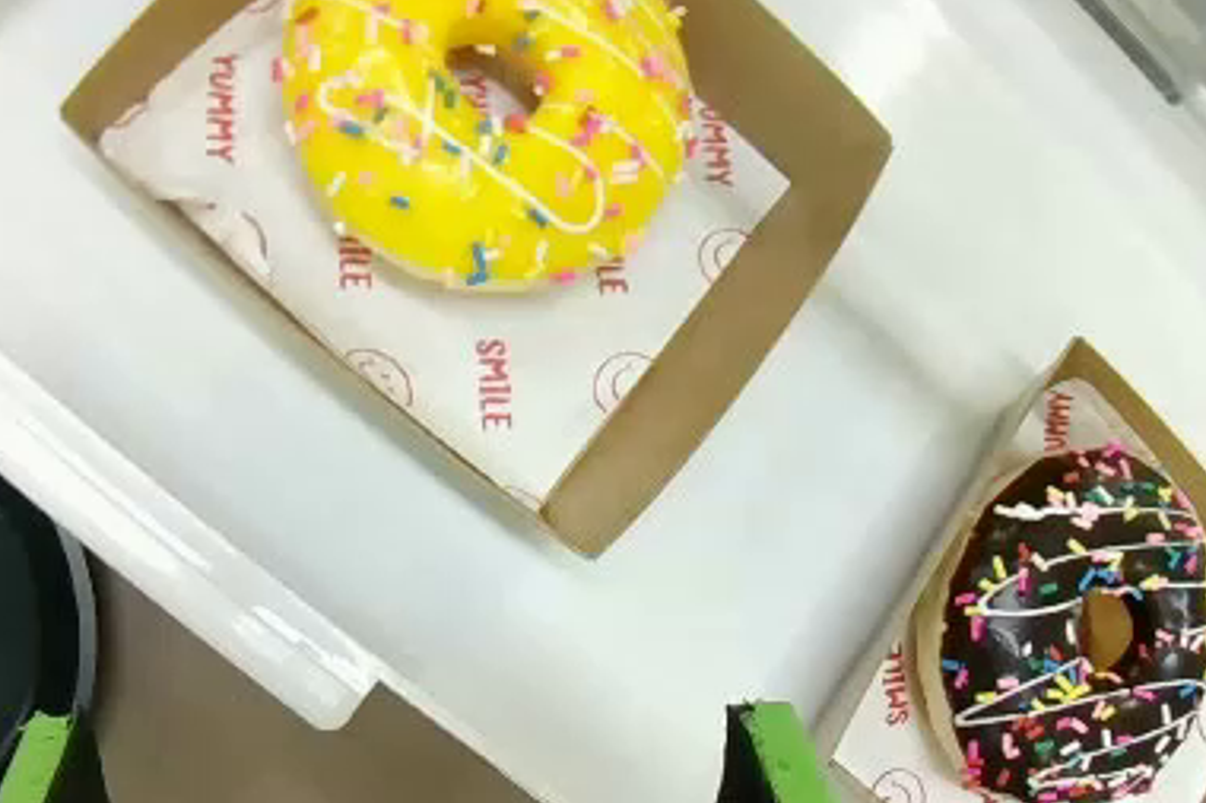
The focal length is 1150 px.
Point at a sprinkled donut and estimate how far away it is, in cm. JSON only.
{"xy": [474, 198], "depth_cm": 22.8}
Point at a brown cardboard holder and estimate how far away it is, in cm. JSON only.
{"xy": [785, 103], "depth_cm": 27.0}
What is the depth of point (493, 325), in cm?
26.0
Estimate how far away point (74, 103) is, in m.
0.223
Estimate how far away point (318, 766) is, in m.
0.240
